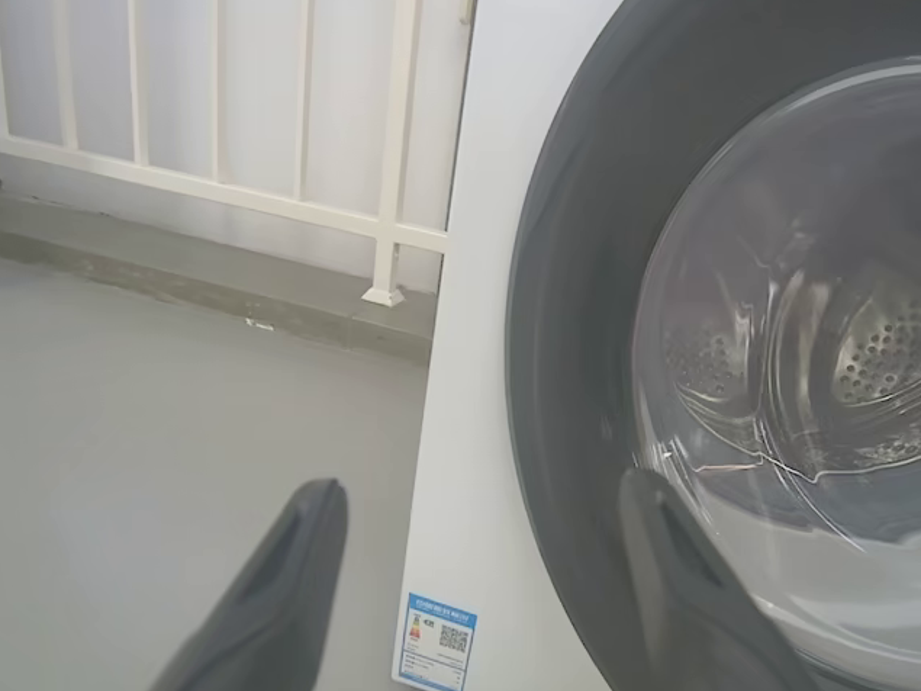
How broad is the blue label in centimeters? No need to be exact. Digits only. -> 6
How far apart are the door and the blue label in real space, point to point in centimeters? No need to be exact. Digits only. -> 36
